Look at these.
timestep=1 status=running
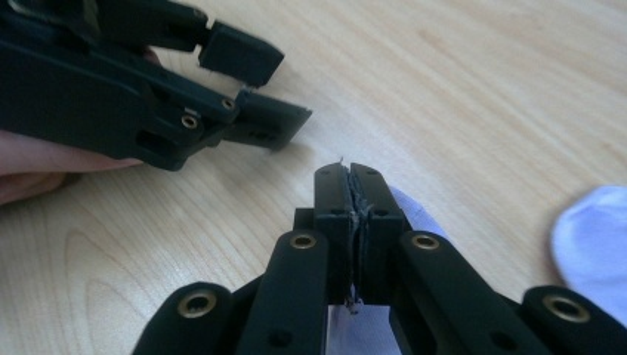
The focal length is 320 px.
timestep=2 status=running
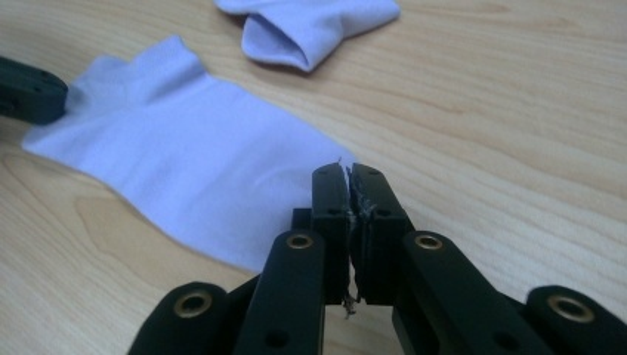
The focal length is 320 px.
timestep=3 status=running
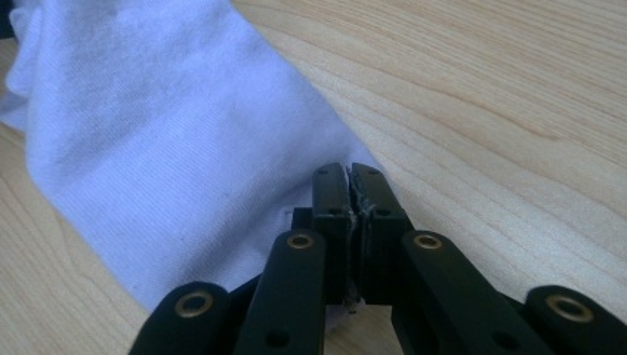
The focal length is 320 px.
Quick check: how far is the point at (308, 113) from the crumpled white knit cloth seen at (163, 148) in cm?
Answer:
4.9
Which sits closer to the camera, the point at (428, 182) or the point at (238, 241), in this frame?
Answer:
point at (238, 241)
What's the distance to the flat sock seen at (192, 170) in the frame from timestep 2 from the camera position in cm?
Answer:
15.5
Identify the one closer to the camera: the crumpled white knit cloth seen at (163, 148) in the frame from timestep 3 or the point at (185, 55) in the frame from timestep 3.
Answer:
crumpled white knit cloth seen at (163, 148) in the frame from timestep 3
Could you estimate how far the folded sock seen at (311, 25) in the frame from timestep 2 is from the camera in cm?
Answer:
17.2
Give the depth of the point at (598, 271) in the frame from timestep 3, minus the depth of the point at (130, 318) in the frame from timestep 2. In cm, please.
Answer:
-2.3
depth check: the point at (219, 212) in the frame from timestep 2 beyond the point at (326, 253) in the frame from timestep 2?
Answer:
Yes.
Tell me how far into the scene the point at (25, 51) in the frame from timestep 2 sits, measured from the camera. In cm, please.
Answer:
21.7
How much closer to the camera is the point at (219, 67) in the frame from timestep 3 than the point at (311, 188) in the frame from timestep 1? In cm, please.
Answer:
3.1
